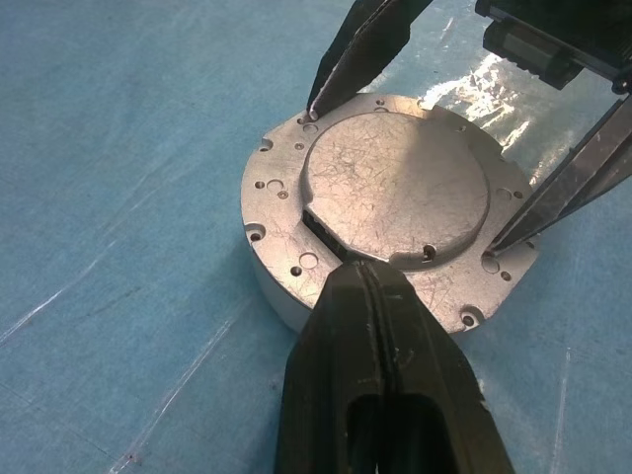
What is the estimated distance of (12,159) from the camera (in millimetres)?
172

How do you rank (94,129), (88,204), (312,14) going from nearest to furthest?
(88,204), (94,129), (312,14)

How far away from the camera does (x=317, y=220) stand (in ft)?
0.353

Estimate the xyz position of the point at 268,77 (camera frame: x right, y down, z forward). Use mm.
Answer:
(-28, -89, 212)

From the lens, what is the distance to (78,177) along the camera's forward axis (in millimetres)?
167

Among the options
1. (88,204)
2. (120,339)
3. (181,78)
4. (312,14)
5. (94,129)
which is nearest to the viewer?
(120,339)

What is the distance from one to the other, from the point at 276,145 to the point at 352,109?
0.030 m

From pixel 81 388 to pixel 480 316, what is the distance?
0.121 meters

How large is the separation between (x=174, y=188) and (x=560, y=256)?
0.527 feet

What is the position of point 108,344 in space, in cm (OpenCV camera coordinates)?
(-7.0, 3.5, 12.8)

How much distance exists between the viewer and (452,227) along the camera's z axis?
10.7cm

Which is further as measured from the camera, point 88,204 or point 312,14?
point 312,14

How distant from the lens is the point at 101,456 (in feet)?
0.363

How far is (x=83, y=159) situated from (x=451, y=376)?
7.06 inches

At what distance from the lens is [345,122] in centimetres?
12.4

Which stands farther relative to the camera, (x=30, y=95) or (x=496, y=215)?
(x=30, y=95)

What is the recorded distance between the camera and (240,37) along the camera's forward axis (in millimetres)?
233

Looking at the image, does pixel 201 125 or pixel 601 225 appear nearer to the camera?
pixel 601 225

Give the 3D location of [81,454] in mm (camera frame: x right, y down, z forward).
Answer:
(-69, 62, 111)

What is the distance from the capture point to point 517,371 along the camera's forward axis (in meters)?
0.128

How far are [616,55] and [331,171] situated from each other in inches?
3.53

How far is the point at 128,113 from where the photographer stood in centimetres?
19.1

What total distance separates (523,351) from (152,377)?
0.123m
